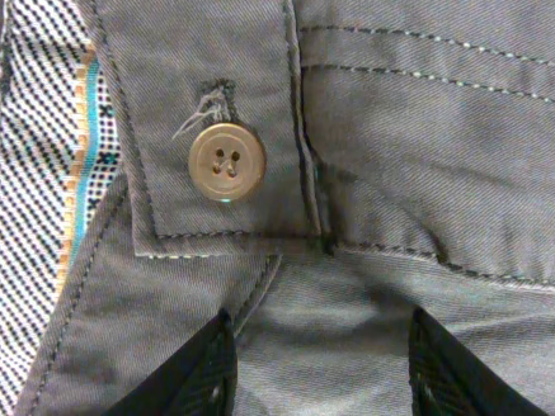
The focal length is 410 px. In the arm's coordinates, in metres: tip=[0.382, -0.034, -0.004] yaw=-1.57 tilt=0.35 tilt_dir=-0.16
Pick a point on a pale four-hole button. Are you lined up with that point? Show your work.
Pale four-hole button: pixel (226, 161)
Spot straight below the gripper: (319, 321)
Error right in the image ≈ -0.022 m
Error up in the image ≈ 0.039 m
Image right, in the arm's axes = (cos(yaw), sin(yaw)) = (cos(-1.57), sin(-1.57)) = (0.001, -1.000)
Image up, in the arm's axes = (-sin(yaw), cos(yaw)) = (1.000, 0.001)
Move = error right × image right + error up × image up = -0.022 × (0.001, -1.000) + 0.039 × (1.000, 0.001) = (0.039, 0.022) m
Goal = tip + move = (0.382, -0.034) + (0.039, 0.022) = (0.421, -0.012) m
Length of the move = √(0.039² + 0.022²) = 0.045 m
Lined up (within 0.02 m)? 0.045 ≥ 0.02, so no
